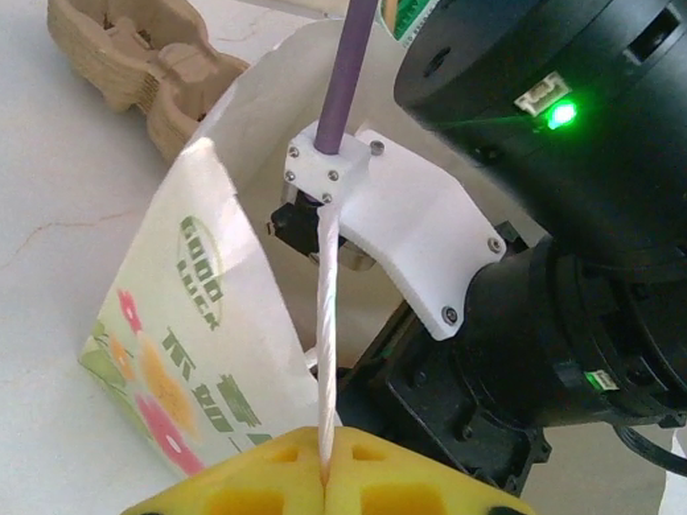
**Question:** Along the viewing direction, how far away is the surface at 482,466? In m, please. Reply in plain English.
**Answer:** The surface at 482,466 lies at roughly 0.157 m from the camera.

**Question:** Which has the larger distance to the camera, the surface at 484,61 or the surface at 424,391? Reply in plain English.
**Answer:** Seen from the camera, of the surface at 484,61 and the surface at 424,391 the further one is the surface at 424,391.

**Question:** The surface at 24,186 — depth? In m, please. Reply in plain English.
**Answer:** From the viewpoint of this photo, the surface at 24,186 is 0.372 m away.

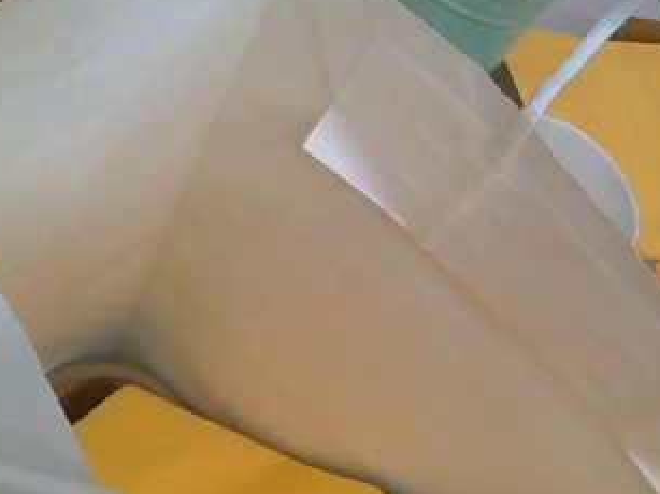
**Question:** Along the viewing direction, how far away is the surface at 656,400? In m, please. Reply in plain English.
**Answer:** The surface at 656,400 lies at roughly 0.200 m from the camera.

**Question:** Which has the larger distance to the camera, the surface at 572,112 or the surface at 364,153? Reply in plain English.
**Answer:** Seen from the camera, of the surface at 572,112 and the surface at 364,153 the further one is the surface at 572,112.

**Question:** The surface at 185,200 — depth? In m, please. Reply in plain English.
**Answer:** From the viewpoint of this photo, the surface at 185,200 is 0.282 m away.

